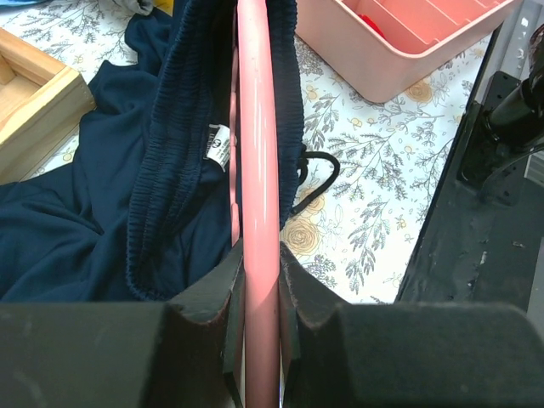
Between the surface at (189, 249) and the surface at (212, 382), the greater distance from the camera belongs to the surface at (189, 249).
The camera sees the surface at (260, 91) at a depth of 4 in.
The depth at the surface at (527, 164) is 16 in.
The surface at (305, 227) sits 13 in from the camera.
The distance between the camera and the surface at (479, 166) comes out to 15 in.
The surface at (443, 215) has a depth from the camera of 14 in.
